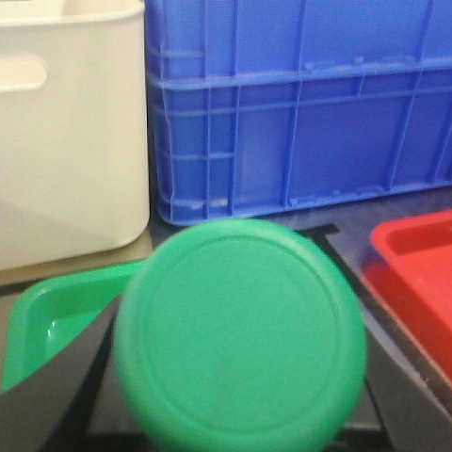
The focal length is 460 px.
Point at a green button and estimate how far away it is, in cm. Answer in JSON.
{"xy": [240, 336], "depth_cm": 7.0}
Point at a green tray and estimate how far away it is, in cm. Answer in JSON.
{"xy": [49, 314], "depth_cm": 38.7}
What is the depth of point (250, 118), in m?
0.464
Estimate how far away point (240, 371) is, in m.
0.067
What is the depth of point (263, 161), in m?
0.498
